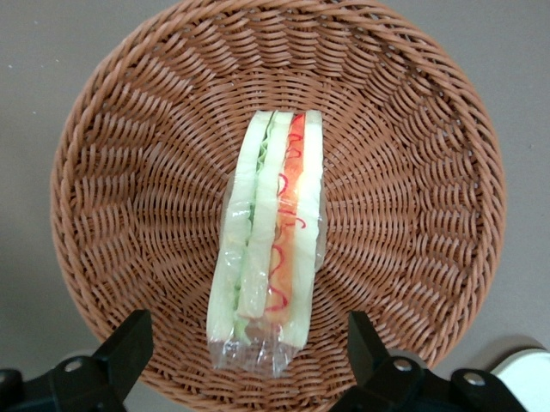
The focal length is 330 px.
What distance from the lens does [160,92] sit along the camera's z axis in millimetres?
228

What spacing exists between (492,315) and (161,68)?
0.324 m

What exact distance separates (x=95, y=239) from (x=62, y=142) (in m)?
0.069

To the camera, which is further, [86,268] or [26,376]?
[26,376]

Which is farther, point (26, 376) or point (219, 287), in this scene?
point (26, 376)

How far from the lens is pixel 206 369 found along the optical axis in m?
0.255

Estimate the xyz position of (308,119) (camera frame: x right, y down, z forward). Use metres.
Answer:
(0.020, -0.058, 0.212)

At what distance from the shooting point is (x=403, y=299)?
0.256 m

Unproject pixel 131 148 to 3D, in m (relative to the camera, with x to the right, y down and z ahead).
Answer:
(-0.107, -0.045, 0.242)

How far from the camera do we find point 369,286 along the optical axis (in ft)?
0.867

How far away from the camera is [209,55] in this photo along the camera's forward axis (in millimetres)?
220

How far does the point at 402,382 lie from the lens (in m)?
0.097

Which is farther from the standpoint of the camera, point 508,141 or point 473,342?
point 473,342

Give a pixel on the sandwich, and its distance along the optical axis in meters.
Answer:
(271, 233), 0.169 meters

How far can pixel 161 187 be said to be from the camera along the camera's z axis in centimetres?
25.3

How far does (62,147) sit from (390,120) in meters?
0.223

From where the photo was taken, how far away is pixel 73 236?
8.72 inches

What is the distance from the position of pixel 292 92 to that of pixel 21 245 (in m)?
0.253
